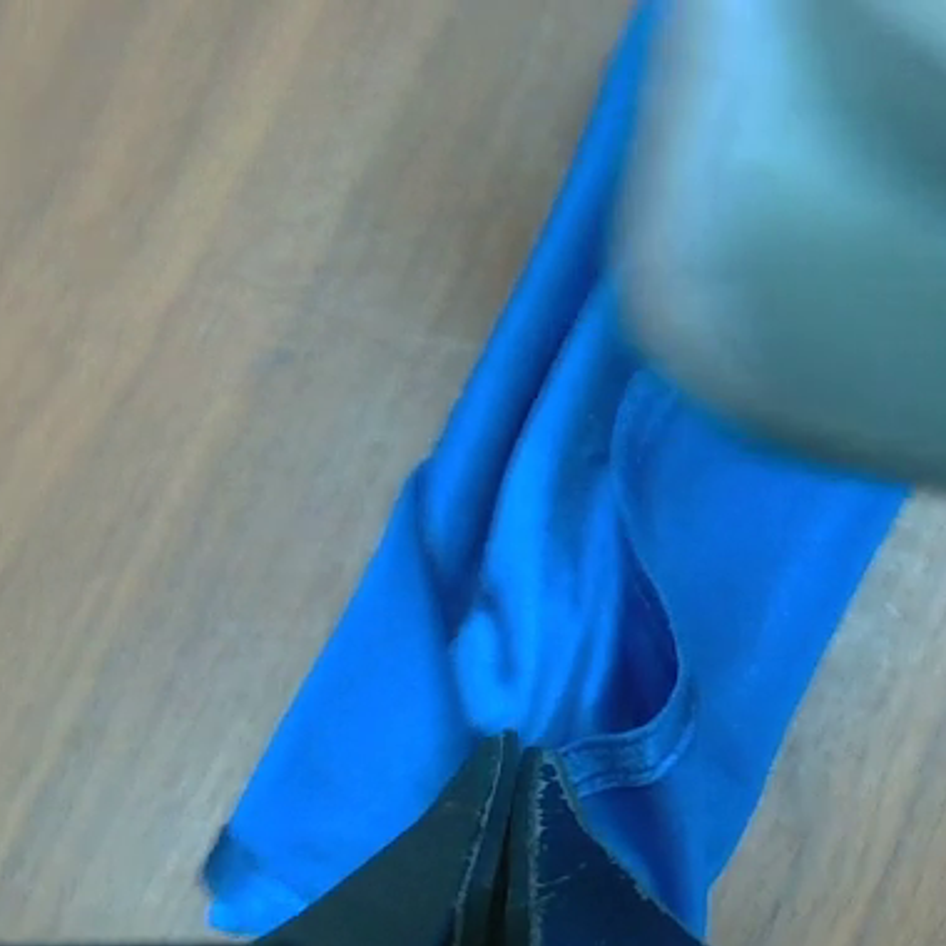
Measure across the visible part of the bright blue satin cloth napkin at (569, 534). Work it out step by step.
True size ~ 8.1 cm
Opposite edges: (423, 461), (816, 659)
Size in the image = sqrt((816 - 423)**2 + (659 - 461)**2) = 440 px
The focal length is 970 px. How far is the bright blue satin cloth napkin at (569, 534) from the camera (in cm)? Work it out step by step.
Distance = focal length * true size / size in the image = 970 * 8.1 / 440 = 17.9 cm
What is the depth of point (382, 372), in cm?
18.3
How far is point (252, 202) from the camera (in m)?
0.18
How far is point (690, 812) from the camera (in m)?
0.18
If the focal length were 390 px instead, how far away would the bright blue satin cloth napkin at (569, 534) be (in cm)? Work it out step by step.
Distance = focal length * true size / size in the image = 390 * 8.1 / 440 = 7.2 cm
